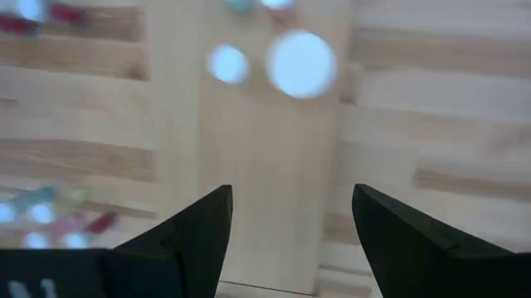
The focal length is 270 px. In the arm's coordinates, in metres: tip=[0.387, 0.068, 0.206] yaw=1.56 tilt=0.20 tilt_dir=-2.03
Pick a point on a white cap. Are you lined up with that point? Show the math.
White cap: pixel (301, 59)
Spot straight below the gripper: (309, 124)
Offset right in the picture ≈ -0.006 m
Offset up in the picture ≈ 0.058 m
Picture right, in the arm's axes = (cos(yaw), sin(yaw)) = (cos(1.56), sin(1.56)) = (0.011, 1.000)
Picture up, in the arm's axes = (-sin(yaw), cos(yaw)) = (-1.000, 0.011)
Move = offset right × picture right + offset up × picture up = -0.006 × (0.011, 1.000) + 0.058 × (-1.000, 0.011) = (-0.058, -0.005) m
New position = tip + move = (0.387, 0.068) + (-0.058, -0.005) = (0.329, 0.063) m
Length of the move = √((-0.058)² + (-0.005)²) = 0.058 m
Lined up (within 0.02 m)? 0.058 ≥ 0.02, so no
